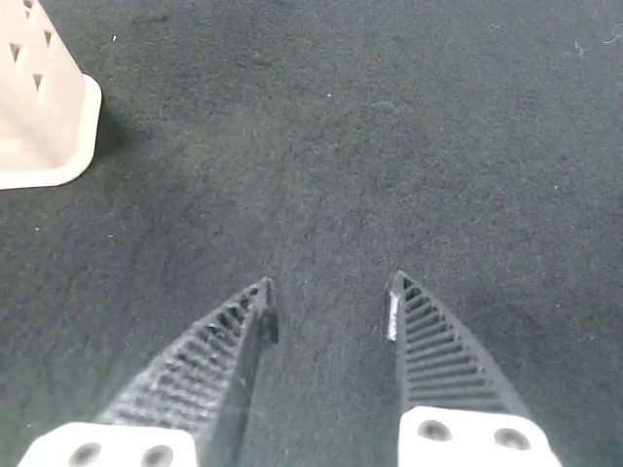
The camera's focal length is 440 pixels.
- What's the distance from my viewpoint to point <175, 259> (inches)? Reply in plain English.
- That's 9.0 inches.
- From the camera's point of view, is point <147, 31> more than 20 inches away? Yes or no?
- no
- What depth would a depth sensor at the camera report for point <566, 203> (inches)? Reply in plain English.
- Point <566, 203> sits about 9.1 inches away.
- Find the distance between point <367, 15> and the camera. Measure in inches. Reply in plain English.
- 11.2 inches.
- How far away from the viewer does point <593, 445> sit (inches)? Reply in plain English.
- The depth is 7.4 inches.
